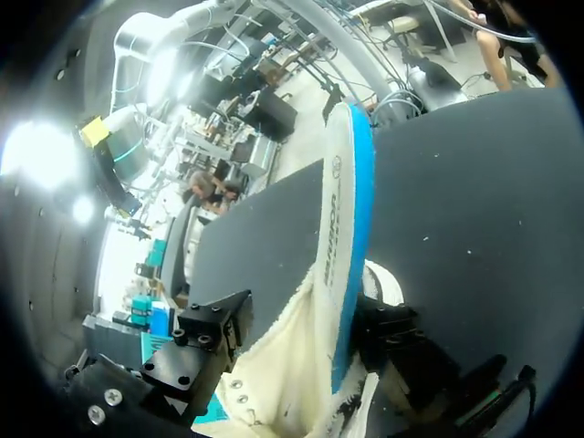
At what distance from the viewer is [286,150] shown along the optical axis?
6.286 feet

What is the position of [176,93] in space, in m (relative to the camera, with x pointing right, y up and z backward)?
(-3.664, 3.976, -3.951)

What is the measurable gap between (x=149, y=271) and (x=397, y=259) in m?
5.516

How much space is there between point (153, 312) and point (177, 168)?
2932 millimetres

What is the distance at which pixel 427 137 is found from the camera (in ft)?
0.476

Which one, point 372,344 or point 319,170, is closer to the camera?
point 372,344

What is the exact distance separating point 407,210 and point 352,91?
0.705 m

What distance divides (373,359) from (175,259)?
1.259 metres

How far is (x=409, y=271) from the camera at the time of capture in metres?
0.130

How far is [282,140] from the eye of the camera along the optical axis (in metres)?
2.083

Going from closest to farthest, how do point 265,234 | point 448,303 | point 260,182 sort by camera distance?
1. point 448,303
2. point 265,234
3. point 260,182

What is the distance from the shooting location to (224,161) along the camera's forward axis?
7.213 feet

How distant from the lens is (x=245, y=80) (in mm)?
2501

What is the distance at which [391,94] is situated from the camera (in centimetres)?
64.3

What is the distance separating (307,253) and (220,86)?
7.468 feet

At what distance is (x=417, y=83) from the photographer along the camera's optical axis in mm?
613

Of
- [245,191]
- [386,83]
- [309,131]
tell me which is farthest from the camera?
[245,191]

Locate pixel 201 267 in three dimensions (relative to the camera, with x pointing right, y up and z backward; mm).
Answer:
(-281, -125, -503)

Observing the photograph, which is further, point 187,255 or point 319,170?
point 187,255

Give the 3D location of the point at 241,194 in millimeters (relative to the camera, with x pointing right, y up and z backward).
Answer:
(-656, 350, -2171)

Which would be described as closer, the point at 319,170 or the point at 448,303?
the point at 448,303

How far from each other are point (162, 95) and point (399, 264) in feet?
21.240

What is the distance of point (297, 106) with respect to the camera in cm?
218.1
